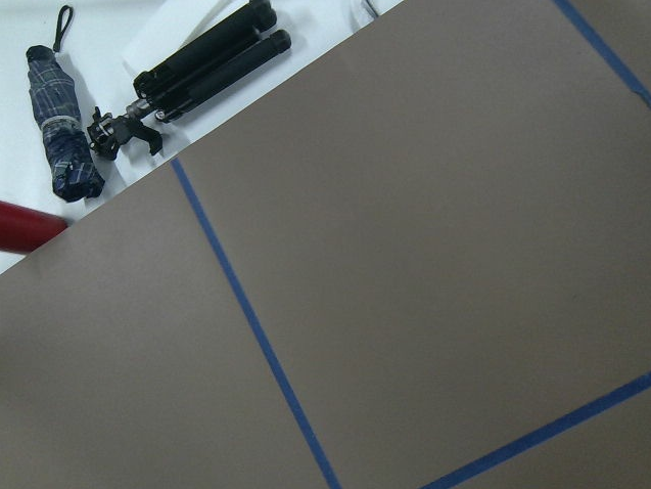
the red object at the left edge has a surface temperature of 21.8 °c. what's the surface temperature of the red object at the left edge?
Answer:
21.8 °c
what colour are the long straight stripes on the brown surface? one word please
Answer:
blue
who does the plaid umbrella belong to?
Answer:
i can't tell who owns it from the photo.
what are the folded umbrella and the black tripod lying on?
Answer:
they're lying on a plain white surface.
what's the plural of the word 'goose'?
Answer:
the plural of 'goose' is 'geese'.
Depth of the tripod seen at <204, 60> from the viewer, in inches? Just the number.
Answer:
23.2
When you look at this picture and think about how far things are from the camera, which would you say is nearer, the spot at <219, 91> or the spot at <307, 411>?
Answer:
spot at <307, 411>
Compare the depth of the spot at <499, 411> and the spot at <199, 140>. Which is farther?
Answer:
spot at <199, 140>
